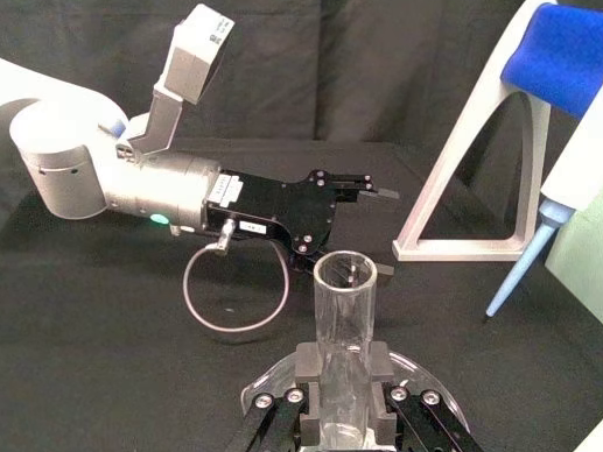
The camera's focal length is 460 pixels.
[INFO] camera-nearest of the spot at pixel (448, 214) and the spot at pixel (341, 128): spot at pixel (448, 214)
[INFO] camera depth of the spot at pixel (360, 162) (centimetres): 74
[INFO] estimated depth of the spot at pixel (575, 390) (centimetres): 38
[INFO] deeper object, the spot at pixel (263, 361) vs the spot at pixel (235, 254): spot at pixel (235, 254)
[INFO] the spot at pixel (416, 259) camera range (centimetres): 51
